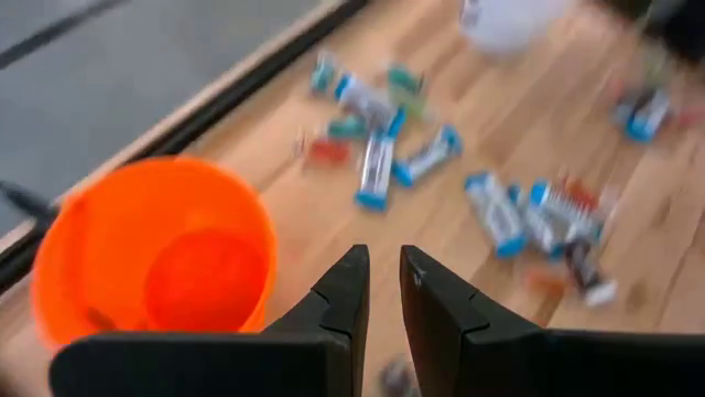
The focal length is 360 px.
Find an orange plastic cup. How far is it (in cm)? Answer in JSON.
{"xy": [155, 263], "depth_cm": 33.4}
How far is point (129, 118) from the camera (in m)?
1.33
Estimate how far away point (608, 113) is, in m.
0.47
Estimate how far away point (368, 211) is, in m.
0.38
